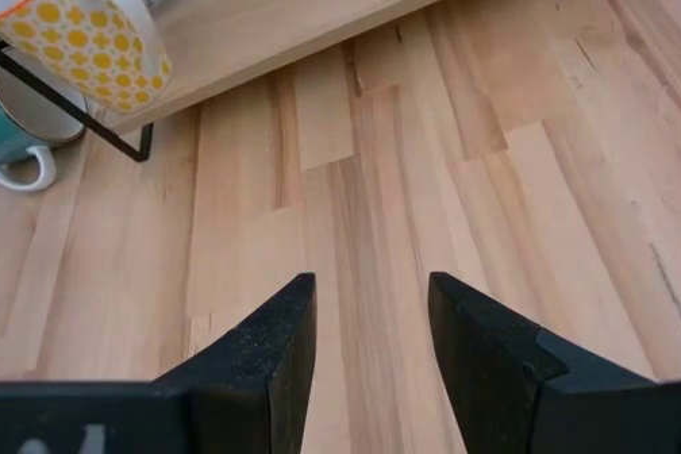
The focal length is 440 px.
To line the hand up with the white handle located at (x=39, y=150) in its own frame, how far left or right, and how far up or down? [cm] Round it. Left by 30 centimeters and down by 4 centimeters
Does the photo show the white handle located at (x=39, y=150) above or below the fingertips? Above
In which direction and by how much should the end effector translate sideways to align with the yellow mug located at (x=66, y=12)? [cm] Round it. Left by 18 centimeters
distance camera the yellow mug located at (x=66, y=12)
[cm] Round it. 27 centimeters
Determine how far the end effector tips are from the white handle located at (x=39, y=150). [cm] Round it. 43 centimeters
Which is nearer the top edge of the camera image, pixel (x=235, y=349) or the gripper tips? The gripper tips
